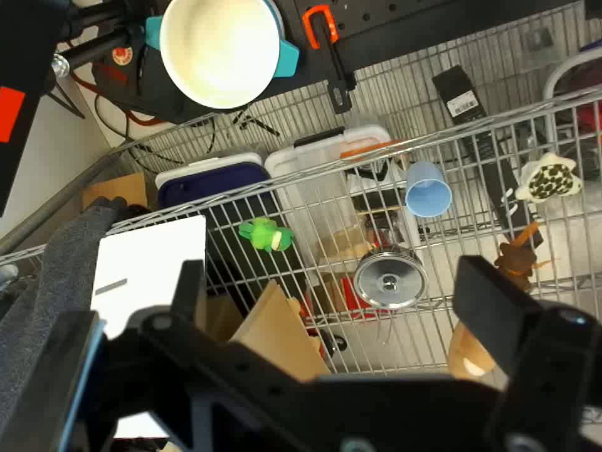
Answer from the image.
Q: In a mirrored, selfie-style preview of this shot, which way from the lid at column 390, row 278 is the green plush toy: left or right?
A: Right.
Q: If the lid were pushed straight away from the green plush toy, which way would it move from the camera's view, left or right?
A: Right.
